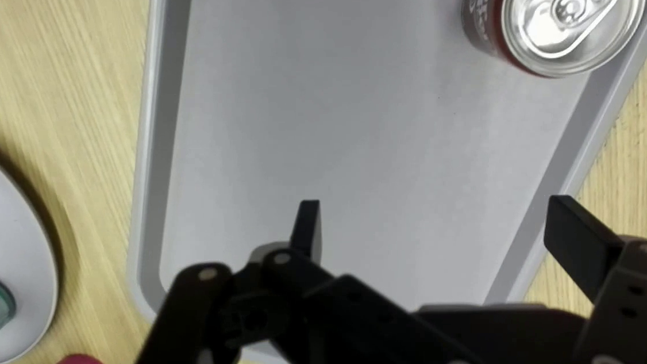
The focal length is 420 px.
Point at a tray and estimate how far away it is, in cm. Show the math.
Position in the image: (326, 98)
Edges: (138, 142), (602, 142)
Size in pixels = 602 - 138 = 464 px
Actual size ~ 31.8 cm
Distance = focal length * actual size / size in pixels = 420 * 31.8 / 464 = 28.8 cm
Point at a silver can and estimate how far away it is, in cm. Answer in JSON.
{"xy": [551, 15], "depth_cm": 16.7}
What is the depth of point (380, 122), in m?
0.296
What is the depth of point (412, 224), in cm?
32.2
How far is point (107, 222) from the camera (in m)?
0.349
